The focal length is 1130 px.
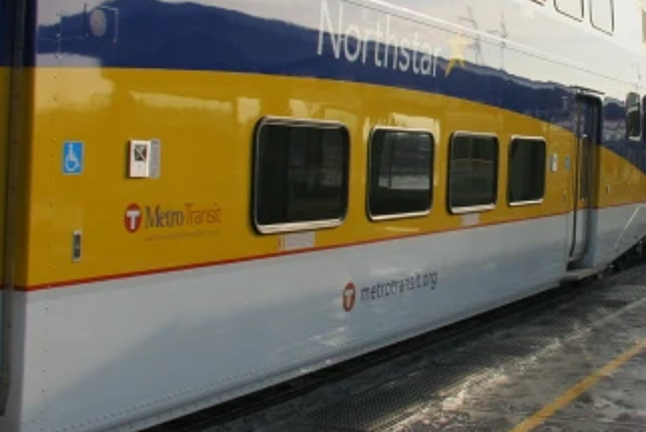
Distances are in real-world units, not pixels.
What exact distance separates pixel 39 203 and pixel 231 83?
145 centimetres

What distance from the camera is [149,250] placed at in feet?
18.7

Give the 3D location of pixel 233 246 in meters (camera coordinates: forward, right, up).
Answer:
(6.30, -0.47, -0.15)

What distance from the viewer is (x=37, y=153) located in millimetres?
5052

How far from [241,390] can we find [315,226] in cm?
108

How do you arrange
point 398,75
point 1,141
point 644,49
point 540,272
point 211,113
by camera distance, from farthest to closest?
point 644,49 → point 540,272 → point 398,75 → point 211,113 → point 1,141

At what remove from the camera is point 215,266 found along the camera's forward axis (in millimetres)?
6175

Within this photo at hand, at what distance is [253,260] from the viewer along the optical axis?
647cm

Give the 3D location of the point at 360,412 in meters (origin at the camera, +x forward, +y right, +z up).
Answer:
(7.63, 0.26, -1.28)

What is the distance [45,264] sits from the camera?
16.9ft

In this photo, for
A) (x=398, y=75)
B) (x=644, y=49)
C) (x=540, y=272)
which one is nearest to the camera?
(x=398, y=75)

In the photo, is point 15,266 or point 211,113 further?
point 211,113

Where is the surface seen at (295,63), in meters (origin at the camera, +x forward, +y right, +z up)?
(6.68, -0.16, 0.89)

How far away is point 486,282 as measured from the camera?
384 inches

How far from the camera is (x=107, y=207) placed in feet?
17.8

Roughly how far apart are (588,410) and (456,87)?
276cm

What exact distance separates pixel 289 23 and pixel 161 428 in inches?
101

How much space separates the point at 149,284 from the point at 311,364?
1.72 m

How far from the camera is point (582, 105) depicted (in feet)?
40.0

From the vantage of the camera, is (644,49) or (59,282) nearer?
(59,282)

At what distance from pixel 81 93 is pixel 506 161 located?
5.41 meters

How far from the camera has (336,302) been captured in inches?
286

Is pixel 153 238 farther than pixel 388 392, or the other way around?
pixel 388 392
